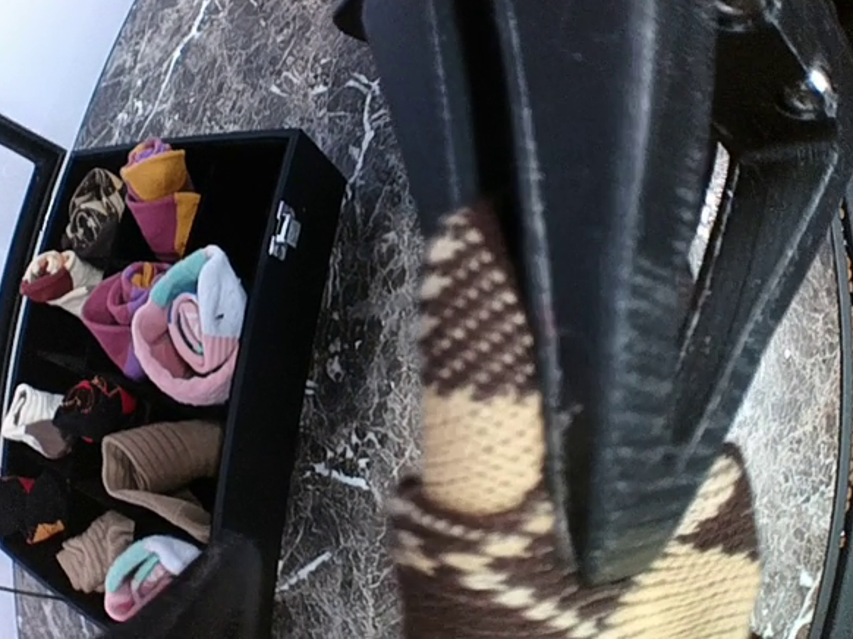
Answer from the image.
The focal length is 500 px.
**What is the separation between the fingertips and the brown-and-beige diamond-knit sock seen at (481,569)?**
about 5.8 cm

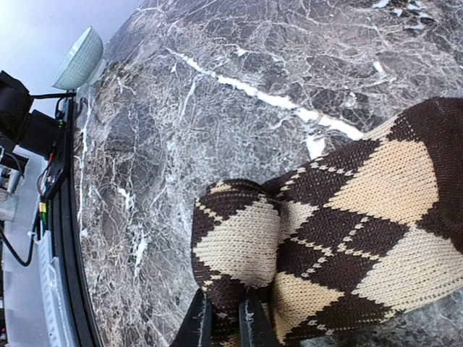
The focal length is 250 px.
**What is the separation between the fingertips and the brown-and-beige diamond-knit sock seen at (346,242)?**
about 5.3 cm

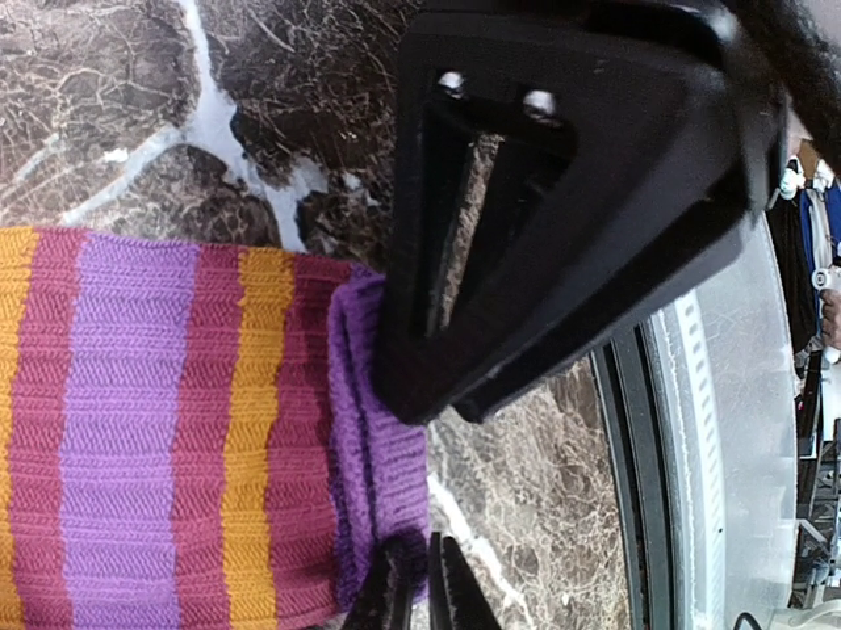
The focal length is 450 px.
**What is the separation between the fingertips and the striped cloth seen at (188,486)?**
about 5.3 cm

